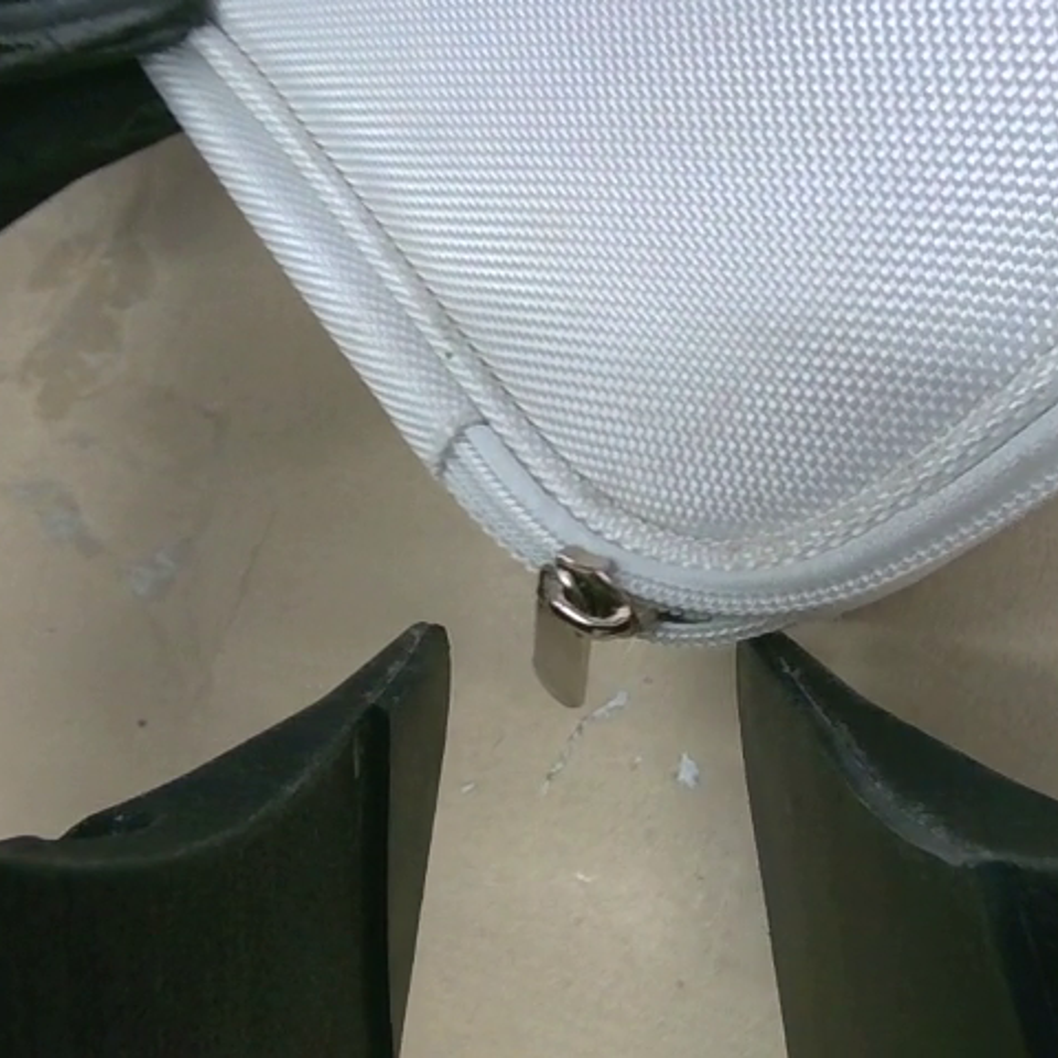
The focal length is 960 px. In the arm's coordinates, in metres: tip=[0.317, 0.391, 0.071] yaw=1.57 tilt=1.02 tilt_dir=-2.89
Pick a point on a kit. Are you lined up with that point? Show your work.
Kit: pixel (884, 245)
Spot straight below the gripper: (699, 636)
Gap right in the picture ≈ 0.048 m
Gap up in the picture ≈ 0.046 m
Picture right, in the arm's axes = (cos(yaw), sin(yaw)) = (cos(1.57), sin(1.57)) = (0.001, 1.000)
Picture up, in the arm's axes = (-sin(yaw), cos(yaw)) = (-1.000, 0.001)
Move = gap right · picture right + gap up · picture up = 0.048 · (0.001, 1.000) + 0.046 · (-1.000, 0.001) = (-0.046, 0.048) m
New position = tip + move = (0.317, 0.391) + (-0.046, 0.048) = (0.271, 0.439) m
Distance to move = √((-0.046)² + 0.048²) = 0.066 m
Lined up (within 0.02 m)? 0.066 ≥ 0.02, so no
